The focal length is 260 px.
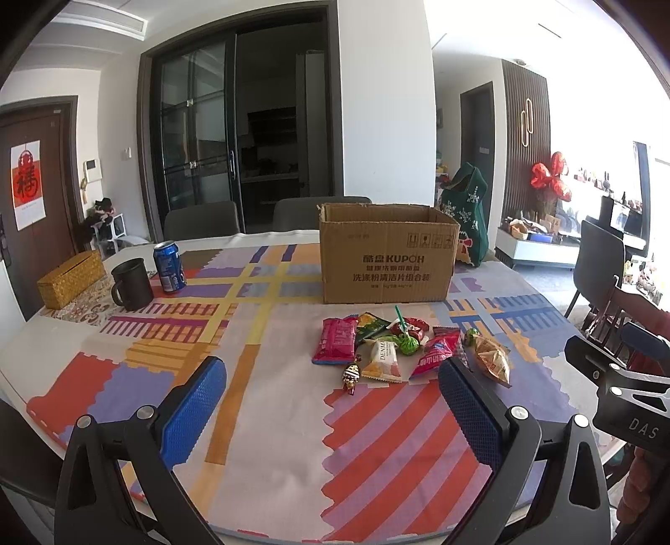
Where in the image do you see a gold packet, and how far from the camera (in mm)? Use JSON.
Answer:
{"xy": [494, 360], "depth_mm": 260}

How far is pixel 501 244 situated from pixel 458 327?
2.46 m

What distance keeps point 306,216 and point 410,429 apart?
2.629 feet

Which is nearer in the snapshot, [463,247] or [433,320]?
[433,320]

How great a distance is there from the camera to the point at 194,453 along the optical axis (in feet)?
0.64

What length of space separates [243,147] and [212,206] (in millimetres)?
3046

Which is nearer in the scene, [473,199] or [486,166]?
[473,199]

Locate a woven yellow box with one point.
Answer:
[70,279]

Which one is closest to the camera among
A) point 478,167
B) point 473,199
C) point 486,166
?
point 473,199

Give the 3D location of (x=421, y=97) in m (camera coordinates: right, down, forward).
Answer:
(0.556, -1.159, 1.216)

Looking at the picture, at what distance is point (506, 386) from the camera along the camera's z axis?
247mm

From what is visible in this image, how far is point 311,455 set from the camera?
20.9 cm

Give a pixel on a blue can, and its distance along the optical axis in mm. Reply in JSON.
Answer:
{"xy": [170, 266], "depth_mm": 477}

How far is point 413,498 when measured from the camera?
0.16 metres

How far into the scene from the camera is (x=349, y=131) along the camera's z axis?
134.2 cm

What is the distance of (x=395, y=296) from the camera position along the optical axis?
440mm

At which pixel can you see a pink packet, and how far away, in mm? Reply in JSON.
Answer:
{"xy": [336, 345], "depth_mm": 328}

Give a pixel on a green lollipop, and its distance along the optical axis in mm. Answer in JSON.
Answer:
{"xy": [408, 341], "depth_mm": 324}

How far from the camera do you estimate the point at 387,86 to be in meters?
1.19

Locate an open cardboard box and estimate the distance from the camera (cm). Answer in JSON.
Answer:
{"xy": [385, 251], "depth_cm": 39.8}

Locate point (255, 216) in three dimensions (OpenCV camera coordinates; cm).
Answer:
(-110.7, -98.9, 354.6)

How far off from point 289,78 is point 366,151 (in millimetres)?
2591

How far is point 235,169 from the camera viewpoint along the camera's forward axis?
5.094 feet
